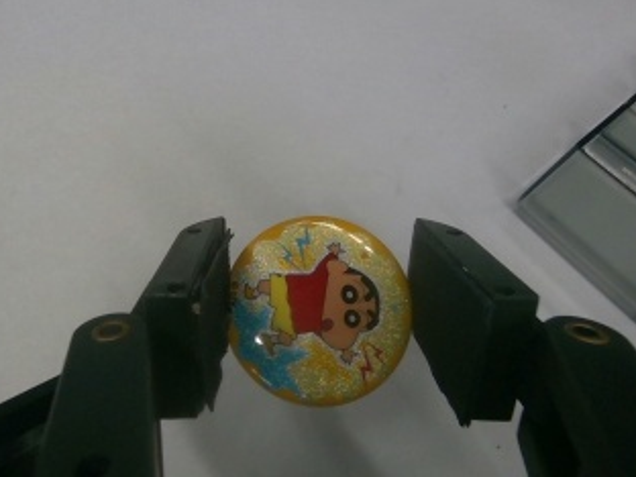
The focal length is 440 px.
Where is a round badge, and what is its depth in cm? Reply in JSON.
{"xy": [319, 282], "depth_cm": 8.8}
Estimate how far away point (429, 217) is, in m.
0.179
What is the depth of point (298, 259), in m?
0.090
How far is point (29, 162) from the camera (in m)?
0.173
